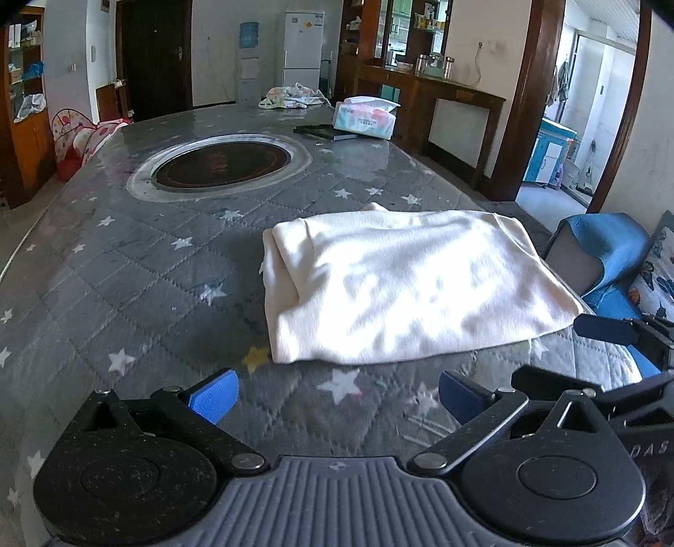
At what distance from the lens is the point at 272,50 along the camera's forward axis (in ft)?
10.104

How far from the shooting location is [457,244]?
0.906ft

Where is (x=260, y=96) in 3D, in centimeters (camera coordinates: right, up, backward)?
(-105.9, 267.4, -347.4)

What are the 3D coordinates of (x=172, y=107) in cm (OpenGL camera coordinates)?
(-225.8, 255.1, -322.3)

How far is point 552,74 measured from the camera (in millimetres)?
1344

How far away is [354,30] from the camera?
303.3 cm

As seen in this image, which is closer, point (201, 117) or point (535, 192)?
point (201, 117)

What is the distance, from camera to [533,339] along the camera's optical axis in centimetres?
23.4

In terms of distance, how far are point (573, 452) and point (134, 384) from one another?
22.9cm

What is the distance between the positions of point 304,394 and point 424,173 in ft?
1.387

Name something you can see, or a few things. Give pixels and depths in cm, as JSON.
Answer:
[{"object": "tissue box", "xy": [365, 118], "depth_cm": 55.4}, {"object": "round dark inset", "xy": [219, 166], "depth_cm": 45.0}, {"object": "grey star-quilted bench", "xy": [127, 295], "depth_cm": 22.9}, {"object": "cream garment", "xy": [405, 290], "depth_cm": 22.6}]

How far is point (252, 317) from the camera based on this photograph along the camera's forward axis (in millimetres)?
227

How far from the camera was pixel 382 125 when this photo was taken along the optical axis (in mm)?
565

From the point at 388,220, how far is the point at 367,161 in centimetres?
23.8

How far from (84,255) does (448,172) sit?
2.565m

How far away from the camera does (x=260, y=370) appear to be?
0.195 m

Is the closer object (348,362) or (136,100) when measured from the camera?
(348,362)
